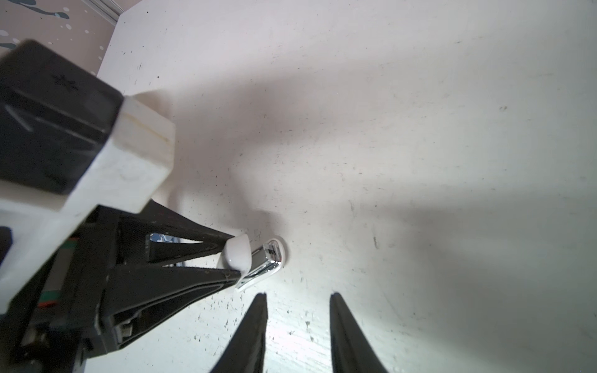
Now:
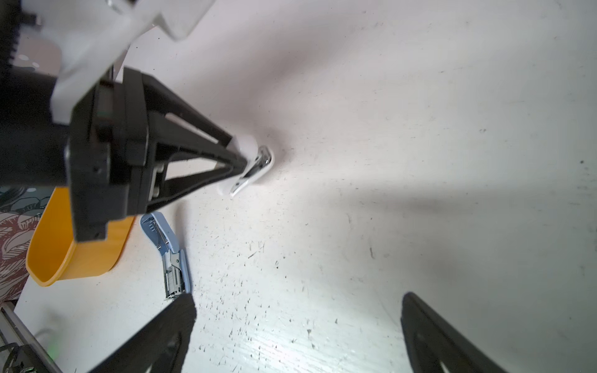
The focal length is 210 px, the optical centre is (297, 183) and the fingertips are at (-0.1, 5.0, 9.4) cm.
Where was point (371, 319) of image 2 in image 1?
[374, 312]
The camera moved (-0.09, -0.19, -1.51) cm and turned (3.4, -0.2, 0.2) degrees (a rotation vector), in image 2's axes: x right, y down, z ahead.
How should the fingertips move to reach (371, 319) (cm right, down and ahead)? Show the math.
Match in image 1: (374, 312)
Lens distortion: small
Without the rotation = (374, 312) rotated by (-3.4, 0.2, -0.2) degrees = (378, 330)
Shift in y = 330 − 319 = 11 px
Pixels from centre = 330 − 183 = 147 px
Depth = (focal length × move down − pixels from centre × move ahead) / shift = (210 × (-0.19) − 147 × (-1.51)) / 11 = (-39.9 − (-221.97)) / 11 = 182.07 / 11 = 16.6 cm
Right of the camera ≈ 5.8 cm
Down from the camera ≈ 10.2 cm
Offset = (right, down, depth) − fingertips = (5.8, 10.2, 16.6) − (-0.1, 5.0, 9.4) = (5.9, 5.2, 7.2) cm
Between the fingers? no
